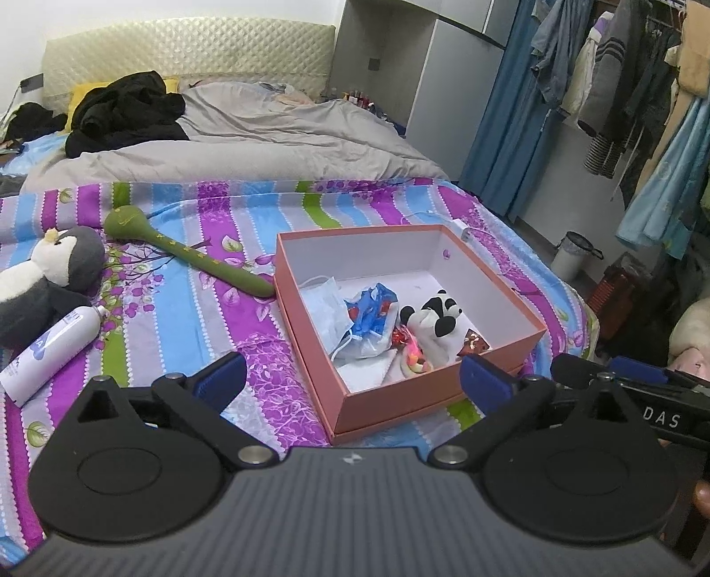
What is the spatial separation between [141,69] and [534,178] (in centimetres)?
269.5

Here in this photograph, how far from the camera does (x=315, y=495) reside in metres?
0.048

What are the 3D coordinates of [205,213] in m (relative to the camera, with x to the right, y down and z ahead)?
(-0.343, -0.150, 0.702)

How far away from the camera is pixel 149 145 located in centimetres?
78.7

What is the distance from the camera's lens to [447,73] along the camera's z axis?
1.827 metres

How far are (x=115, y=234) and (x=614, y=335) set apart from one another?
6.960 ft

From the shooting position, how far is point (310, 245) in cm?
55.9

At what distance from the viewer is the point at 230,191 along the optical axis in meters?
0.756

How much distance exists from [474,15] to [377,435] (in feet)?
7.709

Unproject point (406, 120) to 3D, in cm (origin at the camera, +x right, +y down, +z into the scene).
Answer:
(33.8, -104.5, 200.3)

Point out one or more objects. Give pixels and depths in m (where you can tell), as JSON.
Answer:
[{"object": "striped sheet", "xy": [178, 310], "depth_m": 0.497}, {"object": "penguin plush", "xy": [48, 279]}, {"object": "adjacent bottle", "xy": [48, 349]}, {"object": "grey duvet", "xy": [266, 133], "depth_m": 1.025}]

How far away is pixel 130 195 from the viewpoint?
0.637m

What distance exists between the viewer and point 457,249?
62.6cm

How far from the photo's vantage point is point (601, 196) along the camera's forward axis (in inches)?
69.70

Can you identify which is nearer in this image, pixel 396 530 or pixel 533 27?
pixel 396 530

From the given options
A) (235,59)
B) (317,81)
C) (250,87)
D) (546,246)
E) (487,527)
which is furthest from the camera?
(546,246)

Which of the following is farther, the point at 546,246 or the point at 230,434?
the point at 546,246
